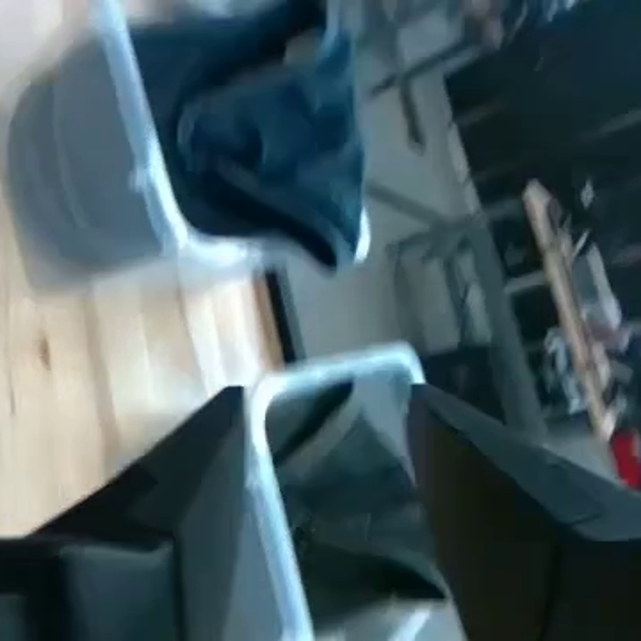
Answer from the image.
By how much should the gripper move forward to bring its tips level with the bins at <330, 481>? Reply in plain English.
Approximately 29.7 centimetres.
Check the wrist cam and decide if the hand goes up or down to aim at the bins at <330, 481>. Reply in plain English.
It's down.
